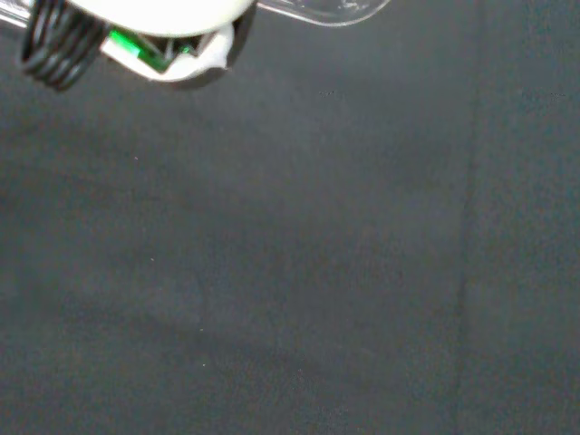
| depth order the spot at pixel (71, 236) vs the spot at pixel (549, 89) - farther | The spot at pixel (549, 89). |
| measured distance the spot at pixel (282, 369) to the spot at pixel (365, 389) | 3.8 cm. |
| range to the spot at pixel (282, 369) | 24.3 cm. |
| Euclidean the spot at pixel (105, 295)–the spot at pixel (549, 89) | 28.0 cm. |
